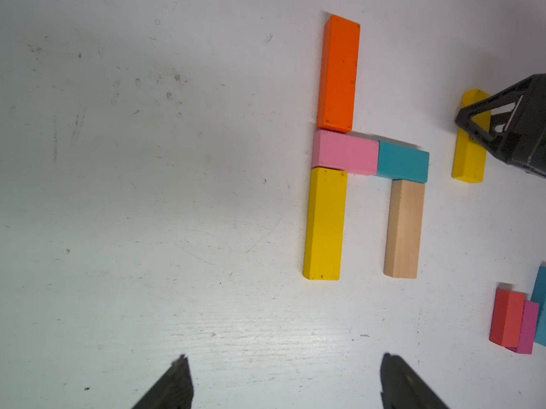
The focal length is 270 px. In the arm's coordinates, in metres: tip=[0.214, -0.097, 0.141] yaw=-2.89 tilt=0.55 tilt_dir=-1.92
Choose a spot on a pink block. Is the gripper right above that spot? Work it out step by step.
Pink block: pixel (341, 152)
Going straight down, the gripper lands at: (239, 281)
Offset right in the picture ≈ 0.087 m
Offset up in the picture ≈ 0.100 m
Picture right, in the arm's axes = (cos(yaw), sin(yaw)) = (cos(-2.89), sin(-2.89)) = (-0.969, -0.249)
Picture up, in the arm's axes = (-sin(yaw), cos(yaw)) = (0.249, -0.969)
Move = offset right × picture right + offset up × picture up = 0.087 × (-0.969, -0.249) + 0.100 × (0.249, -0.969) = (-0.059, -0.119) m
Target = tip + move = (0.214, -0.097) + (-0.059, -0.119) = (0.155, -0.216) m
Distance to move = √((-0.059)² + (-0.119)²) = 0.133 m
Lined up (within 0.02 m)? 0.133 ≥ 0.02, so no
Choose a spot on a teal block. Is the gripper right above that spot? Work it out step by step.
Teal block: pixel (403, 162)
Going straight down, the gripper lands at: (239, 281)
Offset right in the picture ≈ 0.151 m
Offset up in the picture ≈ 0.095 m
Picture right, in the arm's axes = (cos(yaw), sin(yaw)) = (cos(-2.89), sin(-2.89)) = (-0.969, -0.249)
Picture up, in the arm's axes = (-sin(yaw), cos(yaw)) = (0.249, -0.969)
Move = offset right × picture right + offset up × picture up = 0.151 × (-0.969, -0.249) + 0.095 × (0.249, -0.969) = (-0.123, -0.130) m
Target = tip + move = (0.214, -0.097) + (-0.123, -0.130) = (0.091, -0.227) m
Distance to move = √((-0.123)² + (-0.130)²) = 0.179 m
Lined up (within 0.02 m)? 0.179 ≥ 0.02, so no
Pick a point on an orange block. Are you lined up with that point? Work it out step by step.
Orange block: pixel (341, 30)
Going straight down, the gripper lands at: (239, 281)
Offset right in the picture ≈ 0.087 m
Offset up in the picture ≈ 0.197 m
Picture right, in the arm's axes = (cos(yaw), sin(yaw)) = (cos(-2.89), sin(-2.89)) = (-0.969, -0.249)
Picture up, in the arm's axes = (-sin(yaw), cos(yaw)) = (0.249, -0.969)
Move = offset right × picture right + offset up × picture up = 0.087 × (-0.969, -0.249) + 0.197 × (0.249, -0.969) = (-0.035, -0.213) m
Target = tip + move = (0.214, -0.097) + (-0.035, -0.213) = (0.179, -0.310) m
Distance to move = √((-0.035)² + (-0.213)²) = 0.216 m
Lined up (within 0.02 m)? 0.216 ≥ 0.02, so no
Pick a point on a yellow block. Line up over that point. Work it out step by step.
Yellow block: pixel (328, 180)
Going straight down, the gripper lands at: (239, 281)
Offset right in the picture ≈ 0.074 m
Offset up in the picture ≈ 0.077 m
Picture right, in the arm's axes = (cos(yaw), sin(yaw)) = (cos(-2.89), sin(-2.89)) = (-0.969, -0.249)
Picture up, in the arm's axes = (-sin(yaw), cos(yaw)) = (0.249, -0.969)
Move = offset right × picture right + offset up × picture up = 0.074 × (-0.969, -0.249) + 0.077 × (0.249, -0.969) = (-0.053, -0.093) m
Target = tip + move = (0.214, -0.097) + (-0.053, -0.093) = (0.161, -0.190) m
Distance to move = √((-0.053)² + (-0.093)²) = 0.107 m
Lined up to begin with (within 0.02 m)? 0.107 ≥ 0.02, so no
